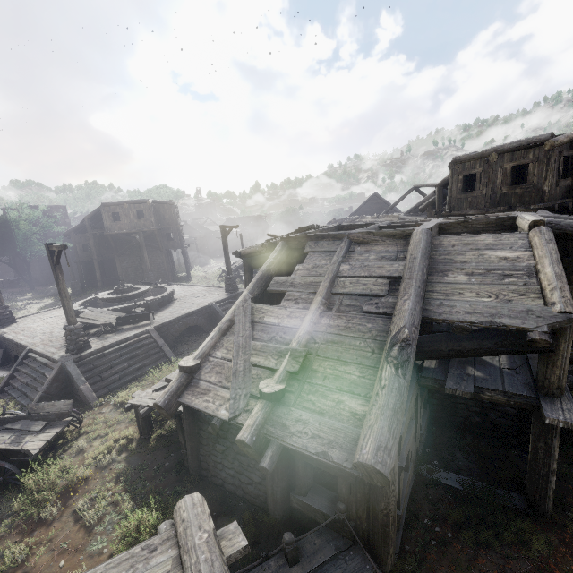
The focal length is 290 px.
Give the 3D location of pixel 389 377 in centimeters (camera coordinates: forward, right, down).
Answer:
(486, 174, 154)

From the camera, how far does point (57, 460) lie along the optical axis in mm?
8648

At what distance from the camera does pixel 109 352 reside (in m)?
12.9

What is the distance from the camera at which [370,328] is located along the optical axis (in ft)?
20.2

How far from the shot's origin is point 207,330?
1783 centimetres

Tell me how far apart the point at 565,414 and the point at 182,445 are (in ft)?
27.8

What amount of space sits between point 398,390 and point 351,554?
11.1ft

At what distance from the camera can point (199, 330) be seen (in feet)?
59.5

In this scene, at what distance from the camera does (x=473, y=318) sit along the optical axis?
5473mm

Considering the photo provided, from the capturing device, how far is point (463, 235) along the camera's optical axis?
7.30 meters

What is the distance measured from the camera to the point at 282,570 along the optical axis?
200 inches

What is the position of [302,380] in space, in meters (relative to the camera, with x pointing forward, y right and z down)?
(5.76, 0.32, 1.90)

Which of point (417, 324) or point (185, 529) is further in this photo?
point (417, 324)

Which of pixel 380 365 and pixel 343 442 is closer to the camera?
pixel 343 442

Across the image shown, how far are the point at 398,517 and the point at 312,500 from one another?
168 cm

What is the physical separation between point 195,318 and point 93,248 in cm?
2261

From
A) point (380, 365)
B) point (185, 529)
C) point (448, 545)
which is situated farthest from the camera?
point (448, 545)

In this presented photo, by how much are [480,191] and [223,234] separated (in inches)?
610

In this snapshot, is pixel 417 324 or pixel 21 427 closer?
pixel 417 324

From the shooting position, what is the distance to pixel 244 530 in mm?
6199

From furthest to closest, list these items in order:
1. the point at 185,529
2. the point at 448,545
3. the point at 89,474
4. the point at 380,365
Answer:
the point at 89,474 → the point at 448,545 → the point at 380,365 → the point at 185,529

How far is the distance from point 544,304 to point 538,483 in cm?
368

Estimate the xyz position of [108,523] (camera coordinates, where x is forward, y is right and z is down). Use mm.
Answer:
(6633, -4114, 5482)
